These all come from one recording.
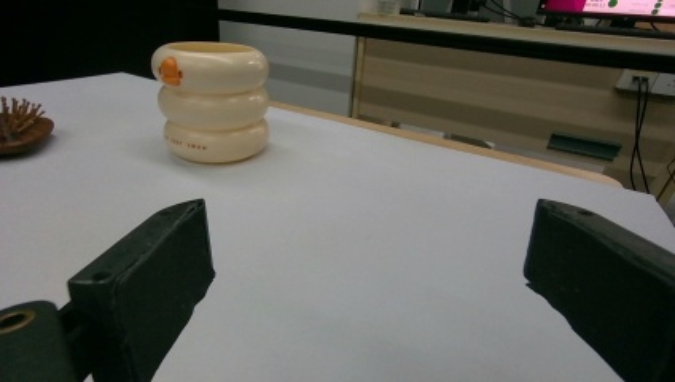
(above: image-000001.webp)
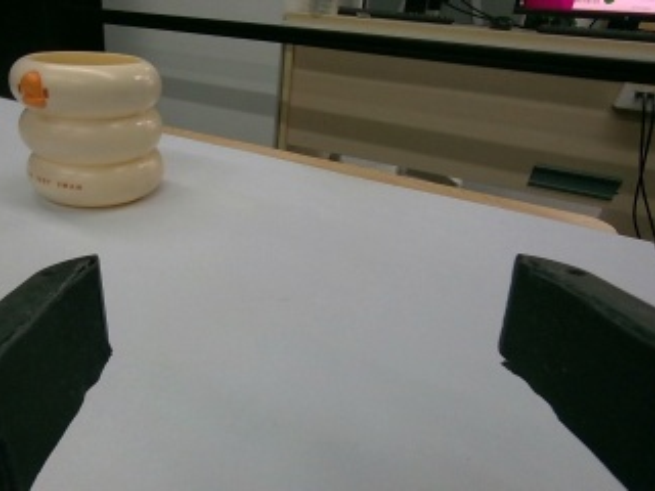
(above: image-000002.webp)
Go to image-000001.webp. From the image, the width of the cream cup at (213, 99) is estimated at 9.9 centimetres.
